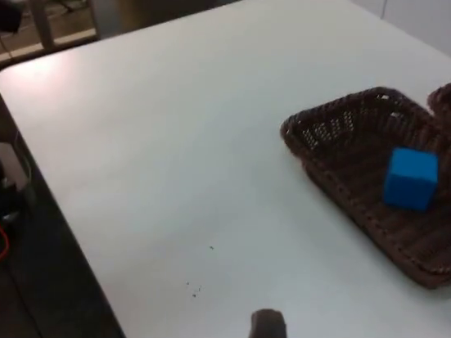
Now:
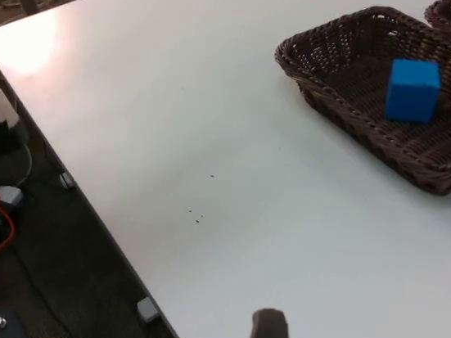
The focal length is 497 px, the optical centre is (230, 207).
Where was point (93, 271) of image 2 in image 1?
[84, 294]
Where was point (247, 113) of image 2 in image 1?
[250, 182]
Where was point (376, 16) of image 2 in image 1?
[381, 97]
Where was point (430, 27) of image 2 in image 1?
[432, 115]
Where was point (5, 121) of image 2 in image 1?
[14, 184]
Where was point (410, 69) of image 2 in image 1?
[410, 160]
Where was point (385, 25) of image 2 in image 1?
[389, 106]
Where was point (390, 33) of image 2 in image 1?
[392, 113]
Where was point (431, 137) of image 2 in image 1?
[426, 227]
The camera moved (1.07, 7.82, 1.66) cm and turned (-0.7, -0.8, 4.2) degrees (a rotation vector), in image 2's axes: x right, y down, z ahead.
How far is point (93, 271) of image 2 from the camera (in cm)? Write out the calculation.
Same point in image 1: (84, 294)
Lens distortion: small
With the camera's turn undone = (84, 294) rotated by (0.7, 0.8, -4.2) degrees = (98, 298)
Shift in y = 298 - 271 = 27 px
Pixels from centre = 298 - 207 = 91 px
Depth = (focal length * move down - pixels from centre * move ahead) / shift = (497 * 7.82 - 91 * 1.66) / 27 = (3886.54 - 151.06) / 27 = 3735.48 / 27 = 138.4 cm
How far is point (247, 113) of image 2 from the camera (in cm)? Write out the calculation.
Same point in image 1: (250, 182)
Lens distortion: small
With the camera's turn undone = (250, 182) rotated by (0.7, 0.8, -4.2) degrees = (255, 174)
Shift in y = 174 - 113 = 61 px
Pixels from centre = 174 - 207 = -33 px
Depth = (focal length * move down - pixels from centre * move ahead) / shift = (497 * 7.82 - (-33) * 1.66) / 61 = (3886.54 - (-54.78)) / 61 = 3941.32 / 61 = 64.6 cm
